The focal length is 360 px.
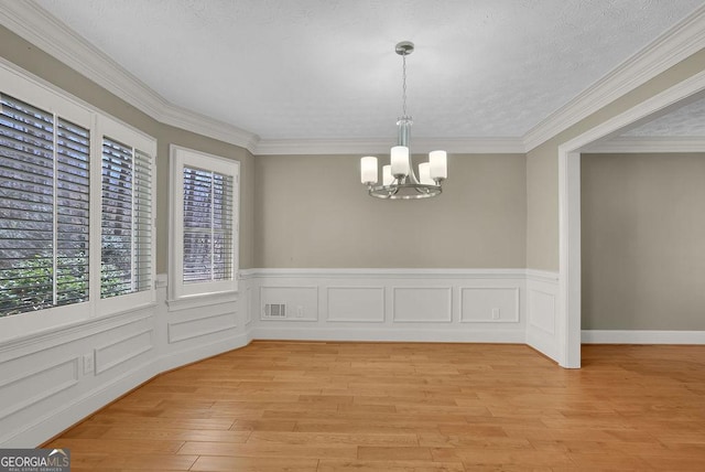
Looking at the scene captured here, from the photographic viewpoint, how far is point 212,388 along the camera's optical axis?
3438mm

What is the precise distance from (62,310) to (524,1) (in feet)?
12.1

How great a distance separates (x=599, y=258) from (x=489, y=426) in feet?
11.6

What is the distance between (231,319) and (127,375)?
1475 millimetres

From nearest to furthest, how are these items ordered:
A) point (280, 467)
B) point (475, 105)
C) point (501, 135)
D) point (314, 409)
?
1. point (280, 467)
2. point (314, 409)
3. point (475, 105)
4. point (501, 135)

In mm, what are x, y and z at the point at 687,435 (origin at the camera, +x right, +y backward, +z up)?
(2440, -2629, -1446)

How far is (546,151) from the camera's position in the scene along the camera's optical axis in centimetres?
454

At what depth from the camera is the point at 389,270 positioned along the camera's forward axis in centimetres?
511

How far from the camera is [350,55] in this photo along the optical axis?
9.24 feet

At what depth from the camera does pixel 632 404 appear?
10.3ft

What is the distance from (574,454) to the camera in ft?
7.79

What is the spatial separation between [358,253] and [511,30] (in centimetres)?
332

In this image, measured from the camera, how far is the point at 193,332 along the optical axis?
166 inches

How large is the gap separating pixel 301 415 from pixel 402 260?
8.96ft

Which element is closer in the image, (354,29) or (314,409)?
(354,29)

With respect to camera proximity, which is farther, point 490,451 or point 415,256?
point 415,256

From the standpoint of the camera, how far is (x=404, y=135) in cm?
290

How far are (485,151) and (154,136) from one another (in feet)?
13.7

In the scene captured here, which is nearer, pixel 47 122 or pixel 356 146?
pixel 47 122

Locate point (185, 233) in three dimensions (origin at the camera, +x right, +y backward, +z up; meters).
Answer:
(-1.92, -4.16, 0.03)

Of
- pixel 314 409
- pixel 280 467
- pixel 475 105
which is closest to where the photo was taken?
pixel 280 467

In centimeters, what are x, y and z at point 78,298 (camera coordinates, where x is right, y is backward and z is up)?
(-207, -274, -47)

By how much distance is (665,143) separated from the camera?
491 cm
